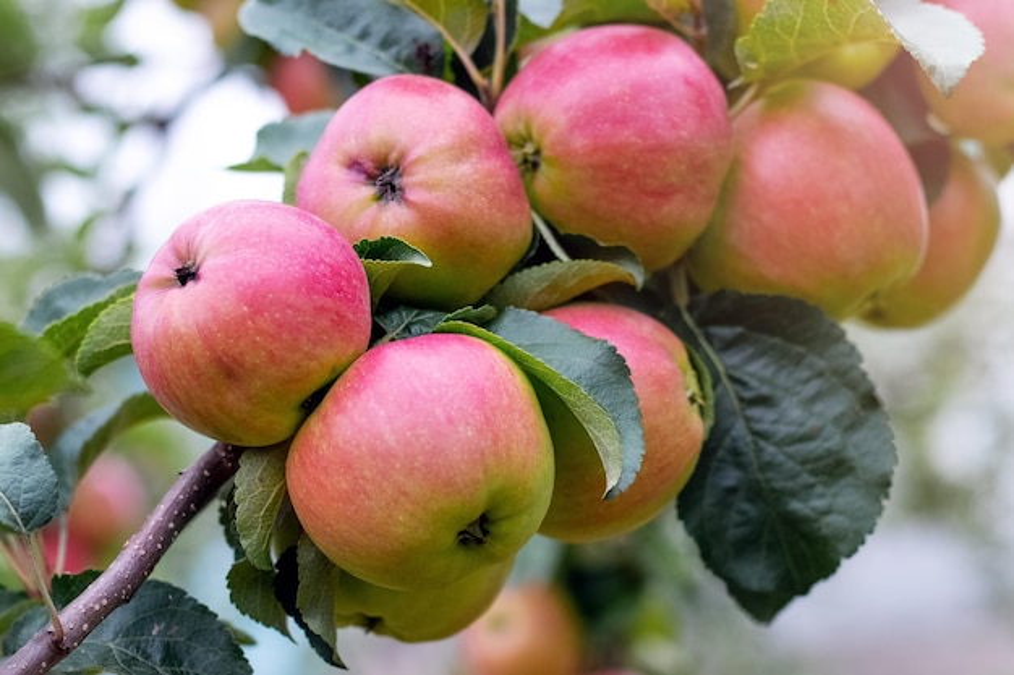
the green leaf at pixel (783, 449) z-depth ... 0.504 m.
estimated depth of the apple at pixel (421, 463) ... 0.406 m.
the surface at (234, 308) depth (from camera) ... 0.410 m.
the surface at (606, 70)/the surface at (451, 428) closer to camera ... The surface at (451, 428).
